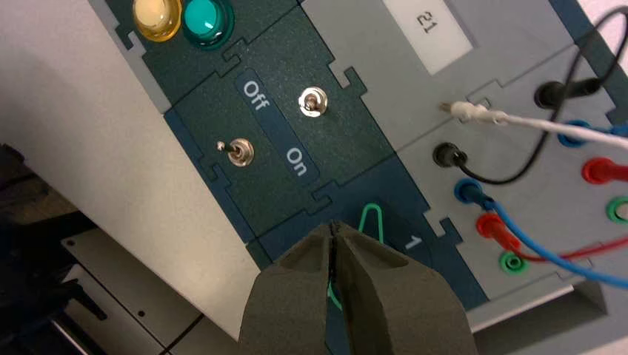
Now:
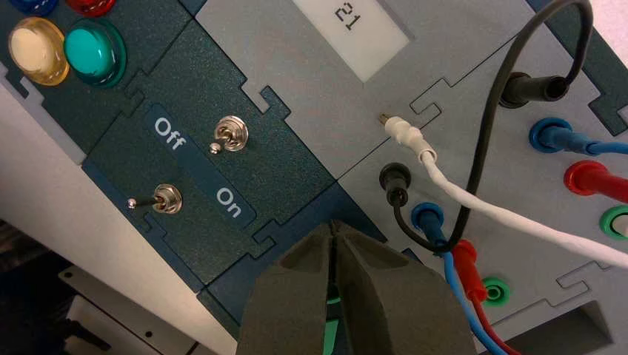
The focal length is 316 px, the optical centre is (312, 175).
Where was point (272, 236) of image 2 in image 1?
[330, 195]
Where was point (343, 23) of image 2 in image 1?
[422, 26]
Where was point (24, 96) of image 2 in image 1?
[128, 48]
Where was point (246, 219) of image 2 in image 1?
[310, 178]
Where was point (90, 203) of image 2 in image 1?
[129, 165]
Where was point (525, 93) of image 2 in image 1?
[567, 93]
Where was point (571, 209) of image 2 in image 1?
[584, 196]
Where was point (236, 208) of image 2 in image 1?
[302, 167]
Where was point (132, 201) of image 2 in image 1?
[221, 144]
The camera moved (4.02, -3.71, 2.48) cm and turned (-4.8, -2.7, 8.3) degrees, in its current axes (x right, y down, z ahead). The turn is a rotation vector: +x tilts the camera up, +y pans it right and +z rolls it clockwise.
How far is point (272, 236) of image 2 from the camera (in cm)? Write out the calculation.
Match in image 1: (330, 195)
Lens distortion: small
With the camera's turn undone = (330, 195) rotated by (4.8, 2.7, -8.3) degrees = (346, 165)
Disparity in x = 346 − 272 = 74 px
Pixels from centre = 346 − 312 = 34 px
Depth = (focal length × move right − pixels from centre × move ahead) / disparity = (316 × 4.02 − 34 × 2.48) / 74 = (1270.32 − 84.32) / 74 = 1186 / 74 = 16.0 cm
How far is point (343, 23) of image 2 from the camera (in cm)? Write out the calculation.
Match in image 1: (422, 26)
Lens distortion: small
With the camera's turn undone = (422, 26) rotated by (4.8, 2.7, -8.3) degrees = (418, -27)
Disparity in x = 418 − 343 = 75 px
Pixels from centre = 418 − 312 = 106 px
Depth = (focal length × move right − pixels from centre × move ahead) / disparity = (316 × 4.02 − 106 × 2.48) / 75 = (1270.32 − 262.88) / 75 = 1007.44 / 75 = 13.4 cm
